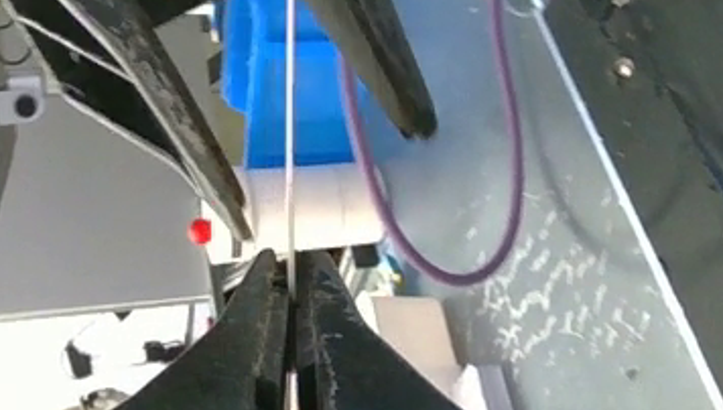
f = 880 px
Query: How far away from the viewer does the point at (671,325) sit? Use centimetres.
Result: The depth is 42.4 centimetres.
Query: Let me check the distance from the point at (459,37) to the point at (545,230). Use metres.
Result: My estimate is 0.169 metres.
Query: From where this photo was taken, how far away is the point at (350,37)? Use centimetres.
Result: About 17.6 centimetres from the camera.
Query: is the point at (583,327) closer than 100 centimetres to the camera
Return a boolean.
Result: True
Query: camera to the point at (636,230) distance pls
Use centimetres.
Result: It's about 44.3 centimetres away.
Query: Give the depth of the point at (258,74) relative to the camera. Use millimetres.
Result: The depth is 770 millimetres.
